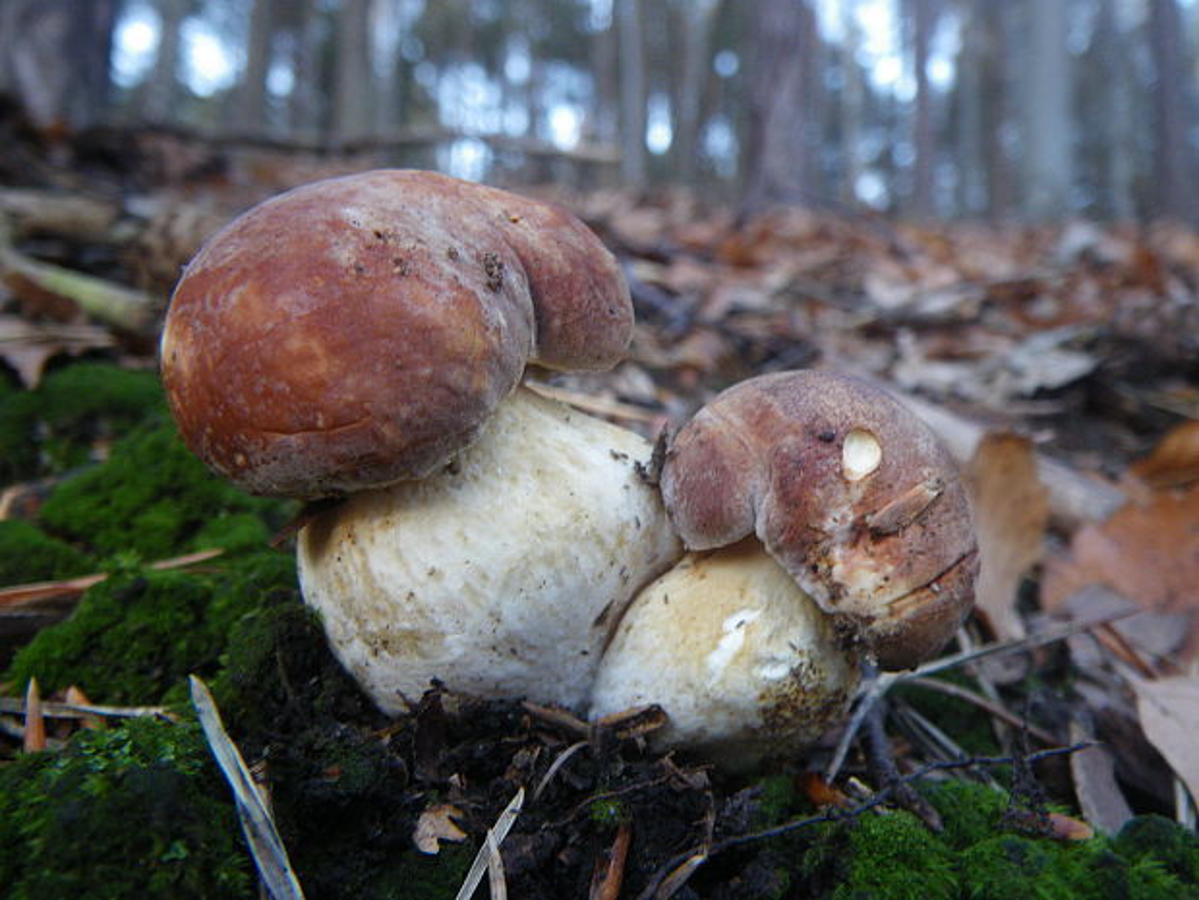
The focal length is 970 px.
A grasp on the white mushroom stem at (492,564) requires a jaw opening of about 74 millimeters.
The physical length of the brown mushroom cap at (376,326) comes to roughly 85 millimeters.
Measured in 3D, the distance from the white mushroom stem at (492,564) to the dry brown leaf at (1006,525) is 156 millimeters.
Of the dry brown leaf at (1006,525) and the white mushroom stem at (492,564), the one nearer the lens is the white mushroom stem.
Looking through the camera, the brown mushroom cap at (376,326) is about 172 millimeters away.
